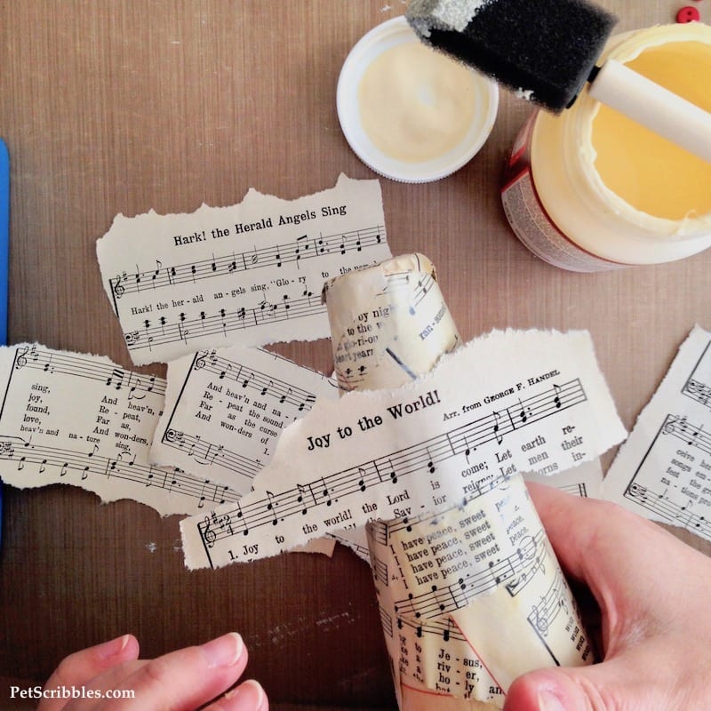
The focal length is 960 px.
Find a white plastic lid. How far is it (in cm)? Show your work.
Pixel: (373, 151)
Endpoints: (345, 62), (469, 160)
Size in the image = √((469 − 345)² + (160 − 62)²) = 158 px
True size ≈ 6.3 cm
Depth = focal length × true size / size in the image = 960 × 6.3 / 158 = 38.3 cm
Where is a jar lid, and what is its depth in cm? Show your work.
Pixel: (412, 108)
Endpoints: (345, 62), (476, 151)
Size in the image = √((476 − 345)² + (151 − 62)²) = 158 px
True size ≈ 6.3 cm
Depth = focal length × true size / size in the image = 960 × 6.3 / 158 = 38.3 cm
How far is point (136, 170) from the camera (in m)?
0.400
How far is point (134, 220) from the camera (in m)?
0.400
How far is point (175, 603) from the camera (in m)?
0.405
